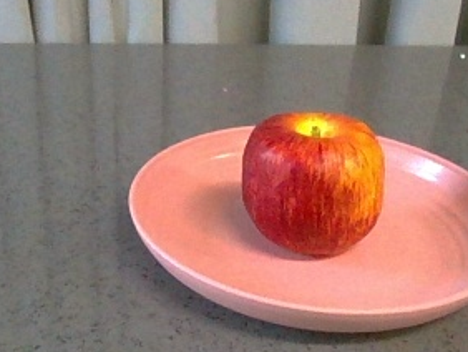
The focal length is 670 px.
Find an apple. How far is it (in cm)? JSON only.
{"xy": [311, 163], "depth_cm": 29.6}
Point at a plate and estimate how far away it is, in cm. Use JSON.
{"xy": [443, 238], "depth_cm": 34.1}
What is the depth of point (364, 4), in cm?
71.9
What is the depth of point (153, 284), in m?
0.319
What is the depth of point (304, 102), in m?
0.560
